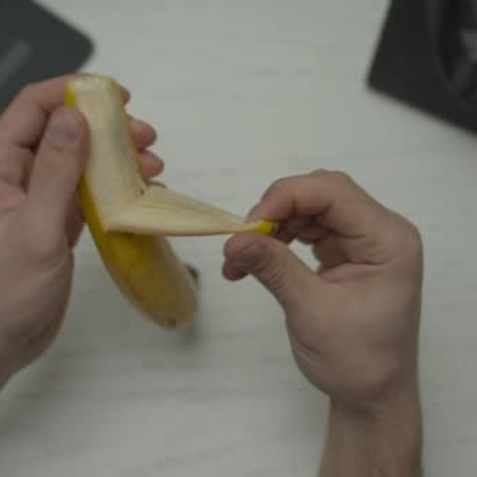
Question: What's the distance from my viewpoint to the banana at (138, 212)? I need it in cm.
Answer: Estimated at 56.3 cm.

